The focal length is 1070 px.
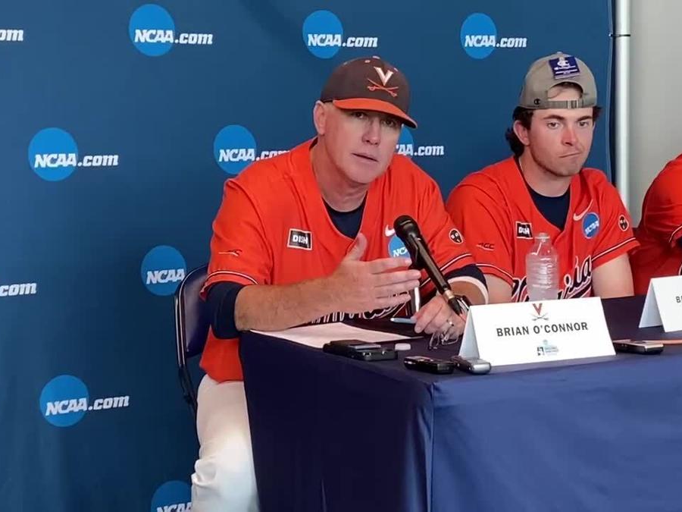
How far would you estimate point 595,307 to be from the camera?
164cm

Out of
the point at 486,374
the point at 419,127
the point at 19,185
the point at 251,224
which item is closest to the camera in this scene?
the point at 486,374

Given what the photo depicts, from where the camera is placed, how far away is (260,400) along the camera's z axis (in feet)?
6.29

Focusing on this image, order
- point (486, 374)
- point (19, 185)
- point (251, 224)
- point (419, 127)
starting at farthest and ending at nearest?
point (419, 127)
point (19, 185)
point (251, 224)
point (486, 374)

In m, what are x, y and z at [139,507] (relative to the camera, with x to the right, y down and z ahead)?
(-0.57, 0.71, 3.04)

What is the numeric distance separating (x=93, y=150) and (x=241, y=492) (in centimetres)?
124

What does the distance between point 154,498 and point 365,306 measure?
1495 millimetres

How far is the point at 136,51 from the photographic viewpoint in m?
2.94

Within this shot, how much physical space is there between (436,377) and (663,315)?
0.59 metres

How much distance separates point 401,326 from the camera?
1990 millimetres

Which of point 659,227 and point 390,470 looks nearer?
point 390,470

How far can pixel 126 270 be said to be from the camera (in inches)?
116

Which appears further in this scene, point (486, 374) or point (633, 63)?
point (633, 63)

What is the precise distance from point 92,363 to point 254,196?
0.96m

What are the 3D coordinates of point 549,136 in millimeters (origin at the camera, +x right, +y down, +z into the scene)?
(523, -300, 2670)

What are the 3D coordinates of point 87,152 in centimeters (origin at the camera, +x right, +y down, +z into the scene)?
(-68, -28, 289)

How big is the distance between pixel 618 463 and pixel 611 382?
0.12 m

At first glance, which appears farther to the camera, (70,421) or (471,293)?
(70,421)

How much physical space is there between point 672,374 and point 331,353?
20.3 inches

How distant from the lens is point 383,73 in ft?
7.31

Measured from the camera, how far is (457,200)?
9.10 ft

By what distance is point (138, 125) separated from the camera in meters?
2.95

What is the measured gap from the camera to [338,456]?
5.40 feet
